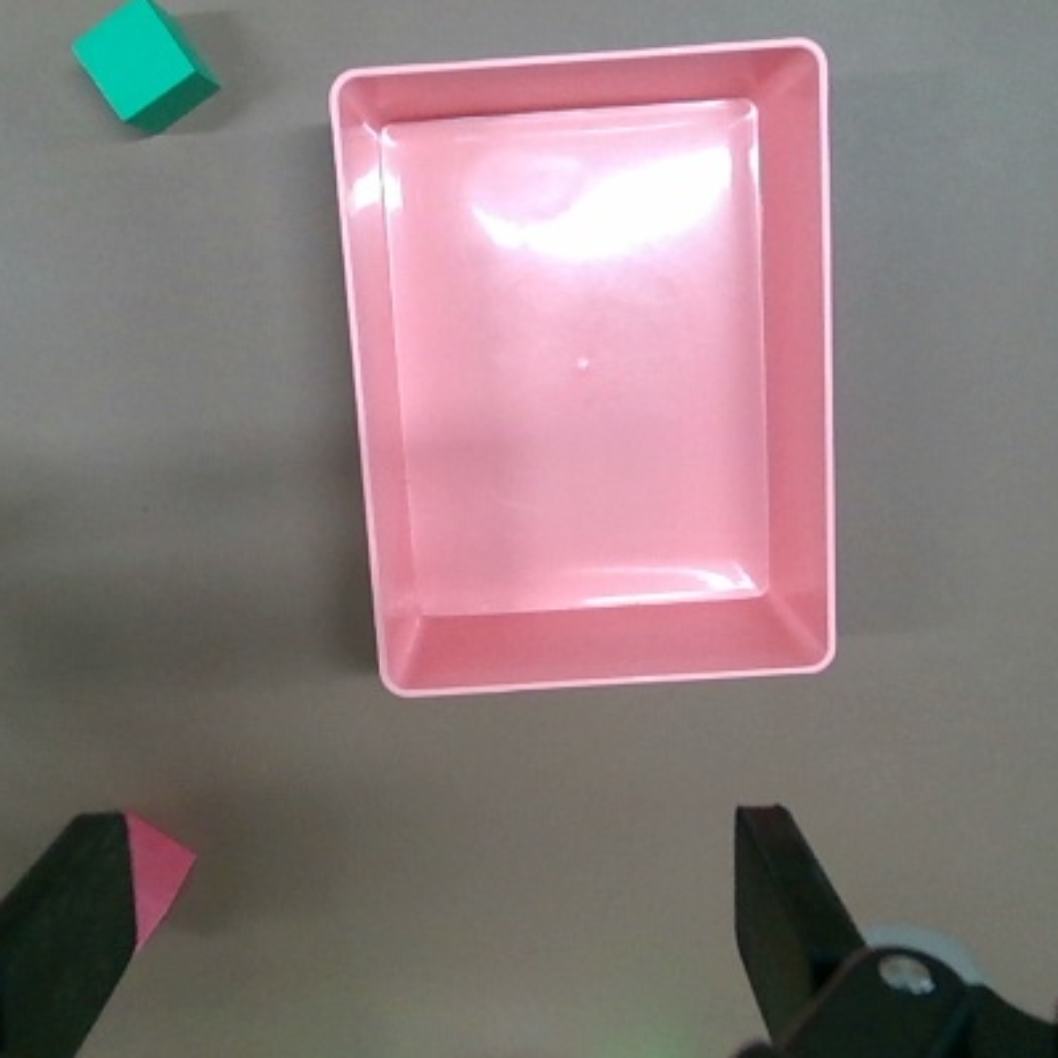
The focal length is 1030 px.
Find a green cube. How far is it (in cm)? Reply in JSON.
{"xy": [139, 59], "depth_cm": 54.3}
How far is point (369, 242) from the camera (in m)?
0.565
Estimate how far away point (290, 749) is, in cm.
66.0
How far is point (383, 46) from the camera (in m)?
0.587
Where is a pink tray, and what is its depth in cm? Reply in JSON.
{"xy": [587, 245], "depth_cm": 60.2}
